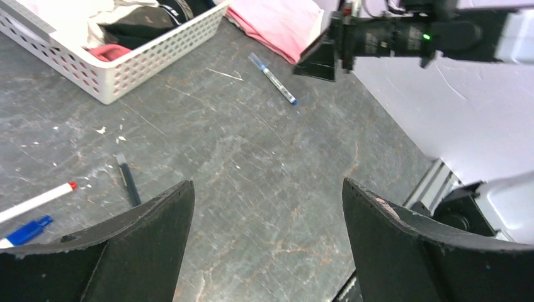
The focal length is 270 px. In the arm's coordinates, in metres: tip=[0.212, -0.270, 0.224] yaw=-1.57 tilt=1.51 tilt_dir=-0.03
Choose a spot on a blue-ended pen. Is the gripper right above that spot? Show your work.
Blue-ended pen: pixel (252, 56)
Spot straight below the gripper: (187, 268)
Error right in the picture ≈ 0.057 m
Error up in the picture ≈ 0.401 m
Picture right, in the arm's axes = (cos(yaw), sin(yaw)) = (cos(-1.57), sin(-1.57)) = (0.001, -1.000)
Picture up, in the arm's axes = (-sin(yaw), cos(yaw)) = (1.000, 0.001)
Move = error right × picture right + error up × picture up = 0.057 × (0.001, -1.000) + 0.401 × (1.000, 0.001) = (0.401, -0.057) m
Goal = tip + move = (0.212, -0.270) + (0.401, -0.057) = (0.613, -0.327) m
Distance to move = √(0.401² + (-0.057)²) = 0.405 m
Lined up (within 0.02 m)? 0.405 ≥ 0.02, so no
